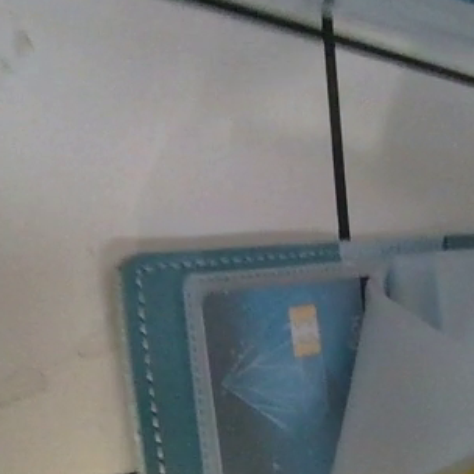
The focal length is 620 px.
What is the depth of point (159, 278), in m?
0.12
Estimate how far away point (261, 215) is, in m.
0.14
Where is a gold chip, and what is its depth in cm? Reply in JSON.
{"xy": [304, 328], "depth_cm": 13.6}
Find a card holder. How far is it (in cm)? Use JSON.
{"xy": [155, 395], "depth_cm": 11.7}
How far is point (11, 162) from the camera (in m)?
0.11
